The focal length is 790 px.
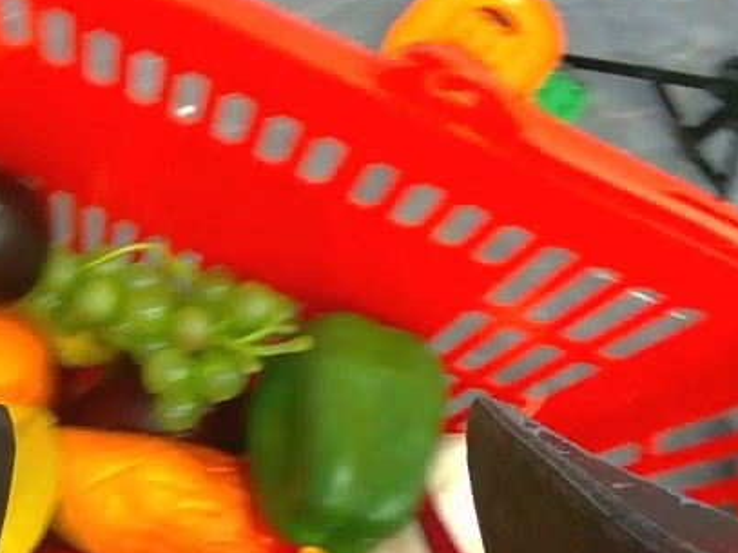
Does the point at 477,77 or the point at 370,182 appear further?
the point at 370,182

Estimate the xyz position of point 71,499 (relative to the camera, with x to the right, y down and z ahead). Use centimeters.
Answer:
(-10.9, 8.2, 27.0)

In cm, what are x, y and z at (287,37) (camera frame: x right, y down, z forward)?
(-2.4, -6.8, 22.6)

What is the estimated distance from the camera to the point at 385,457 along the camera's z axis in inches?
10.82

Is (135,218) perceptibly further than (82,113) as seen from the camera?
Yes

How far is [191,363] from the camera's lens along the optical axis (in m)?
0.297

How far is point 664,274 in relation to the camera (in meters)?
0.255

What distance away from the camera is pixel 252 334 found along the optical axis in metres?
0.303

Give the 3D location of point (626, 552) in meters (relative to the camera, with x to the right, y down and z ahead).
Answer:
(0.028, 0.031, 0.091)

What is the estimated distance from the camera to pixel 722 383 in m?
0.269

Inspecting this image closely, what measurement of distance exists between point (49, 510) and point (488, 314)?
0.173m

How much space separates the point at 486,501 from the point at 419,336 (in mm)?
183

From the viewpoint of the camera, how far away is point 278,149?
10.17 inches

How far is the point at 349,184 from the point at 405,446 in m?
0.094

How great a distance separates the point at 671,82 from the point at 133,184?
0.407 metres

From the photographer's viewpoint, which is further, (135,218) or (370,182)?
(135,218)

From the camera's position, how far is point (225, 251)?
0.315m

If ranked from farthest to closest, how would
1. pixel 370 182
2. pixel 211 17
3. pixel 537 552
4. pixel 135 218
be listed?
pixel 135 218 > pixel 370 182 > pixel 211 17 > pixel 537 552

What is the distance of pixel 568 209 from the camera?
24.4 cm

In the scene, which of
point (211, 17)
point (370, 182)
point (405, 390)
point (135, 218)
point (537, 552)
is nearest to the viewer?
point (537, 552)

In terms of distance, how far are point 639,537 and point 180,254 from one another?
10.38 inches

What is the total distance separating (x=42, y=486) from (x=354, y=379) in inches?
4.61

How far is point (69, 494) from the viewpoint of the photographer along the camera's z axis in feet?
0.888
